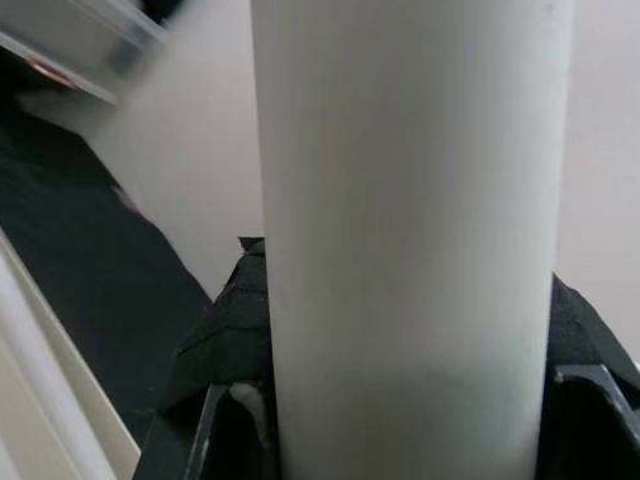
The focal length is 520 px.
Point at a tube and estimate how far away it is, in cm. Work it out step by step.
Pixel: (408, 188)
Edge pixels: (262, 186), (559, 186)
Apparent span = 559 − 262 = 297 px
Actual span ≈ 3.4 cm
Depth = focal length × actual span ÷ apparent span = 520 × 3.4 ÷ 297 = 6.0 cm
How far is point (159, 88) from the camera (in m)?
0.853
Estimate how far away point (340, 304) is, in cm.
5.6
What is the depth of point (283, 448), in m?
0.063
